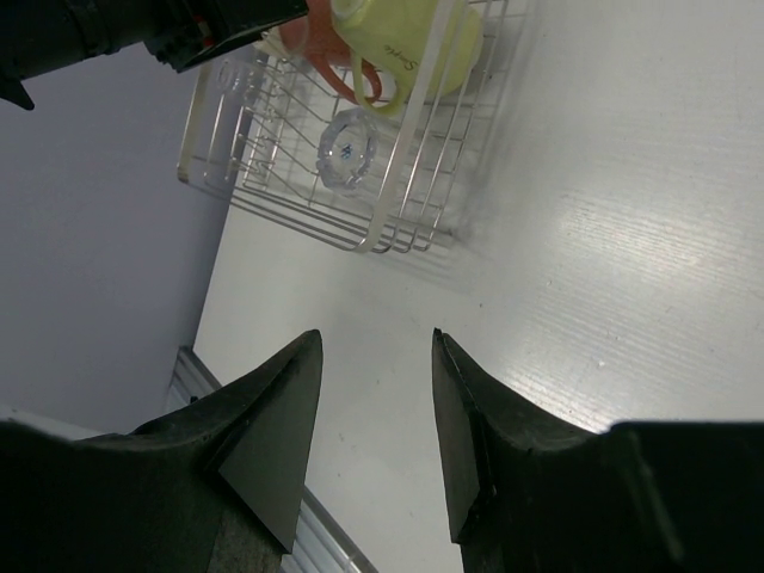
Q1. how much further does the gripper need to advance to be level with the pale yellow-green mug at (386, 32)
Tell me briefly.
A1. Approx. 11.2 inches.

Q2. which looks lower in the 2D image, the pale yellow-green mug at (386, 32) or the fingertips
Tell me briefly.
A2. In the 2D image, the fingertips appear lower than the pale yellow-green mug at (386, 32).

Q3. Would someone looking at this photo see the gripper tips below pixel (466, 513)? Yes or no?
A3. No.

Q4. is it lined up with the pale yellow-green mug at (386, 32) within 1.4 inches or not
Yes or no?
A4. yes

